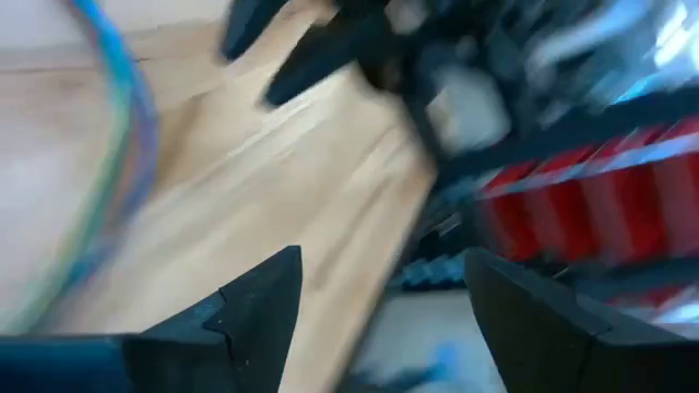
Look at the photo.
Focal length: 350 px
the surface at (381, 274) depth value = 390 mm
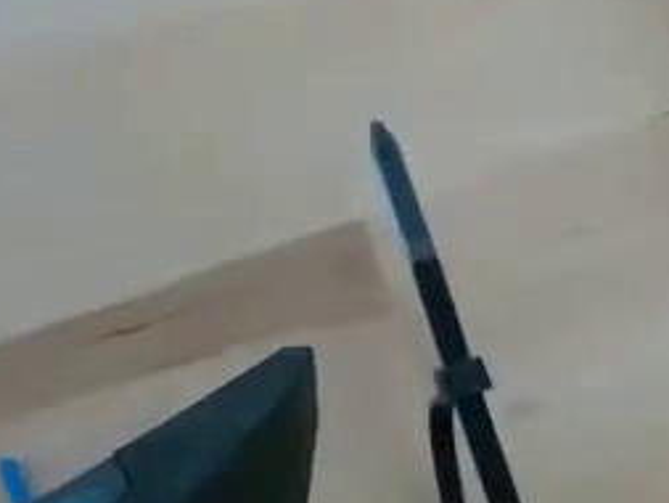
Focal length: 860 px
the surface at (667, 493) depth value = 192 mm
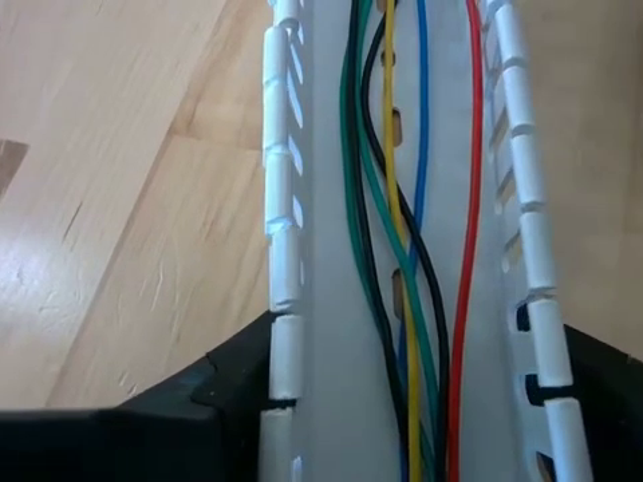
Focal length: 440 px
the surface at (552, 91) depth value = 123 mm
